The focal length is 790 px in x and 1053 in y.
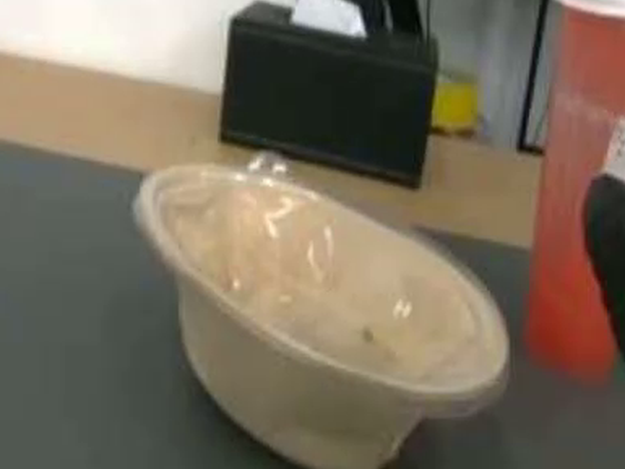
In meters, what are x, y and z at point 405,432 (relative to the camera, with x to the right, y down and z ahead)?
(0.040, 0.066, 0.360)

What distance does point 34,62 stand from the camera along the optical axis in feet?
2.942

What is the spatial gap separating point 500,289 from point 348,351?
0.714 feet

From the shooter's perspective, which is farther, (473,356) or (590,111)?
(590,111)

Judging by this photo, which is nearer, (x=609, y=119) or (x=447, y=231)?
(x=609, y=119)

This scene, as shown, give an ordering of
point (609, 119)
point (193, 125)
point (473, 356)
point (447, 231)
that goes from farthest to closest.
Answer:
1. point (193, 125)
2. point (447, 231)
3. point (609, 119)
4. point (473, 356)

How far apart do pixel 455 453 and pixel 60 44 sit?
68.6cm

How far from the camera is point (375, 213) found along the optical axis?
702 millimetres

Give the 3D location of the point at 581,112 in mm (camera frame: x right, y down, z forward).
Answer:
(157, -54, 480)

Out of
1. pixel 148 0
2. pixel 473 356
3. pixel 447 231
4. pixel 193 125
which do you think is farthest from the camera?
pixel 148 0

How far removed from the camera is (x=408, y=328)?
42.7cm

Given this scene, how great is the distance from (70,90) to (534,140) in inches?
101.12

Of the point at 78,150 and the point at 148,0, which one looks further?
the point at 148,0

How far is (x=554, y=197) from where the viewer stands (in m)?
0.503

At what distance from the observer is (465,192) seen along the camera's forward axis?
798 mm

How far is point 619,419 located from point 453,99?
69.5 centimetres

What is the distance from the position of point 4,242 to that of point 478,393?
334 millimetres

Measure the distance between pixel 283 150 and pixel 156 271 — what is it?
0.894 ft

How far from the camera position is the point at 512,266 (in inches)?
25.90

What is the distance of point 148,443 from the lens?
15.12 inches

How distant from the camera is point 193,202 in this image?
0.459 metres

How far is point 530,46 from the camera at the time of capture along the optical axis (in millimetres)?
3252

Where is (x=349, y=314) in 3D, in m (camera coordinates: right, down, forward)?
(0.020, 0.033, 0.450)
